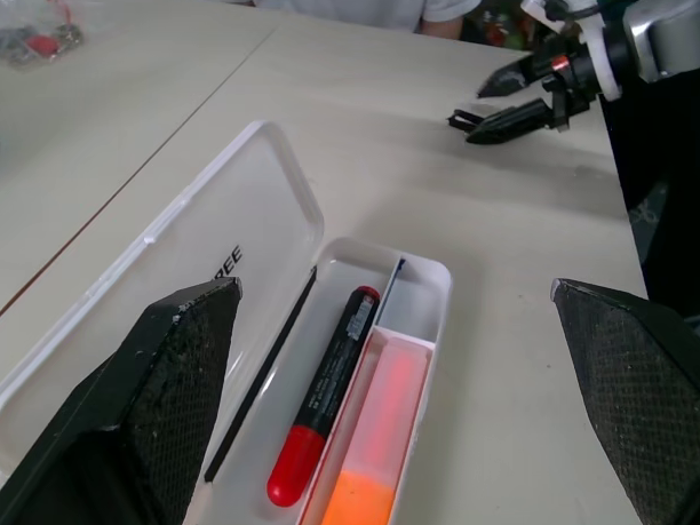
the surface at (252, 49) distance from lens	512 mm.
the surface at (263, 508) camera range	204 mm.
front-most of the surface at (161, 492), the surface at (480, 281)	The surface at (161, 492).
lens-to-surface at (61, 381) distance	148 mm.
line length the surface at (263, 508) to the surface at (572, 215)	303 mm.
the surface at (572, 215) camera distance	355 mm.
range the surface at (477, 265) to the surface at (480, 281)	14 mm.
